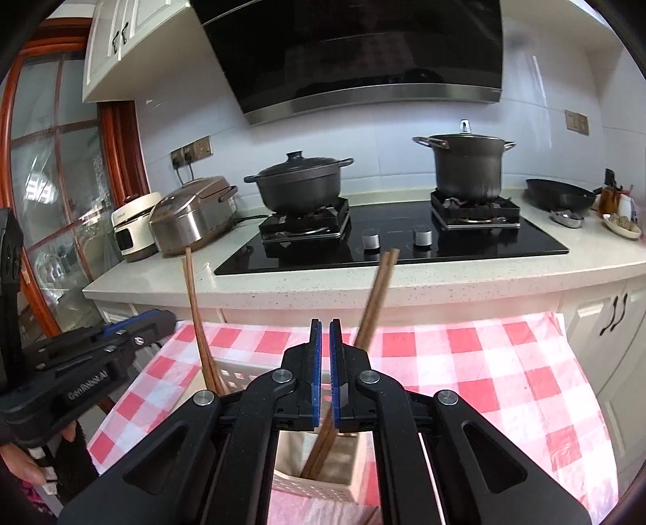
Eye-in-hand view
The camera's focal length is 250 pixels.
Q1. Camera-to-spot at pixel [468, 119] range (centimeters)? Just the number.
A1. 68.1

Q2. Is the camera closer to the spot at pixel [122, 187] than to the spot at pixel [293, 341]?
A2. no

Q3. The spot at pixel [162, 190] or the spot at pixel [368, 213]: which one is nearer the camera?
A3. spot at pixel [368, 213]

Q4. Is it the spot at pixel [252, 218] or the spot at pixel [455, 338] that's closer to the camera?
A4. spot at pixel [455, 338]

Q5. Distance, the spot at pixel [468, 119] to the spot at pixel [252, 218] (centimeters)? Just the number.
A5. 93.0

